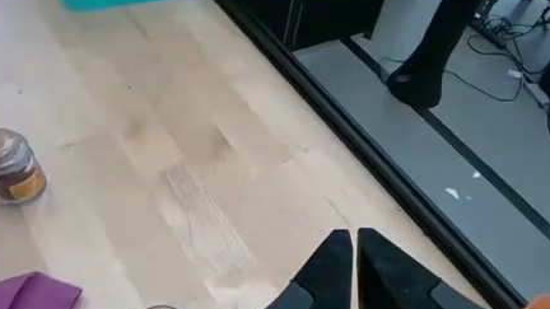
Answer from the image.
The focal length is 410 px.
Of the point at column 455, row 89 and the point at column 475, row 207, the one with the larger depth is the point at column 455, row 89.
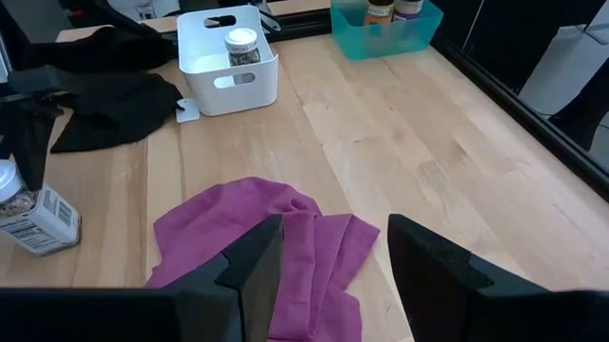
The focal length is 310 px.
Of the point at column 586, row 66 and the point at column 155, row 80, the one with the larger depth is the point at column 586, row 66.
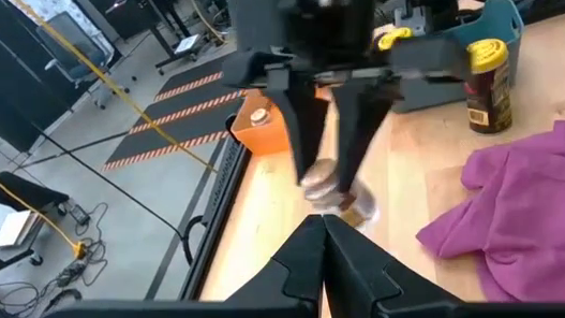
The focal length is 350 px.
Of the point at column 188, row 45 and the point at column 210, row 83, the one with the larger depth is the point at column 188, row 45.
